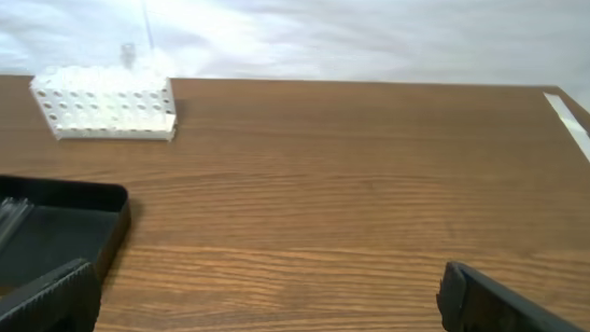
(1) Do you know how wide the translucent white rack is?
A. 5.0 centimeters B. 21.2 centimeters C. 10.2 centimeters D. 43.8 centimeters
Solution: C
(2) Quick check: how far is the translucent white rack at <102, 101> from the black tray at <73, 225>?
A. 17.9 centimeters B. 3.8 centimeters C. 8.3 centimeters
Solution: A
(3) Out of the black tray and the translucent white rack, which is closer in?
A. the black tray B. the translucent white rack
Solution: A
(4) The translucent white rack: how long?
A. 18.6 centimeters B. 34.5 centimeters C. 10.0 centimeters D. 63.9 centimeters
Solution: A
